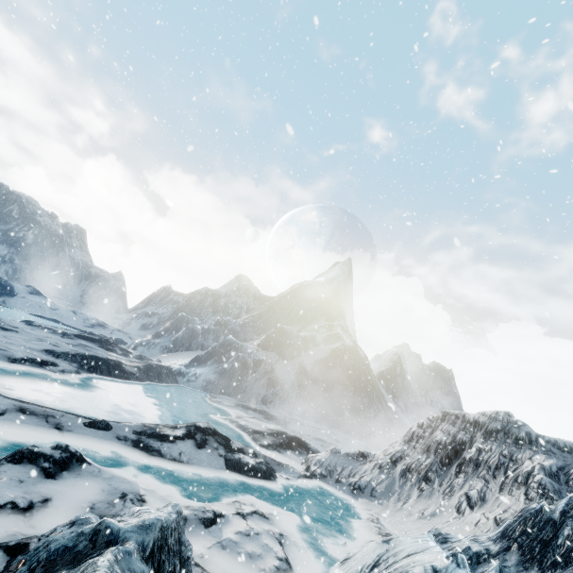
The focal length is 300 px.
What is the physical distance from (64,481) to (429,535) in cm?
788

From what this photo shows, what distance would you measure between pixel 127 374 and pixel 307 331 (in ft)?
101

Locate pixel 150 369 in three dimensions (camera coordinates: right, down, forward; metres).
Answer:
(-11.00, 6.87, 24.84)

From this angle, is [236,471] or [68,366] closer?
[236,471]

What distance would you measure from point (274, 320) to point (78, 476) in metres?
50.4

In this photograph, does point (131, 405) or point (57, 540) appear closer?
point (57, 540)

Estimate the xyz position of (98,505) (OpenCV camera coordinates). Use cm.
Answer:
(-362, 426, 595)

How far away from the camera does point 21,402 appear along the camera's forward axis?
9460 mm

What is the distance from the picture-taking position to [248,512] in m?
7.41

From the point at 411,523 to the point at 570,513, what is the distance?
4978 mm

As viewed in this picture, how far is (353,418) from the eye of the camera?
33416 mm

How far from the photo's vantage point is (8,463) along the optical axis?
6.15 meters

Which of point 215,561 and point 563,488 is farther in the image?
point 563,488

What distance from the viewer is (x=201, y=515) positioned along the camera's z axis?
6.57 m

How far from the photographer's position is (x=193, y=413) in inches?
731

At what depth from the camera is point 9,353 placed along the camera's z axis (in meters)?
15.4

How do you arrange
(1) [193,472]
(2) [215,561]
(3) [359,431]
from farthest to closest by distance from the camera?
(3) [359,431] > (1) [193,472] > (2) [215,561]

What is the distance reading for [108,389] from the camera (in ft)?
56.6

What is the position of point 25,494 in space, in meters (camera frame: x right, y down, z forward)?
(-4.66, 3.75, 5.55)

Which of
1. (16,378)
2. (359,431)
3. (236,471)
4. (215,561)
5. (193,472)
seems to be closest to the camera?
(215,561)

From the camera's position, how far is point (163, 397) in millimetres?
21007

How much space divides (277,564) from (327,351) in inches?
1423

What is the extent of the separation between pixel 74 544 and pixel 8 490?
297cm
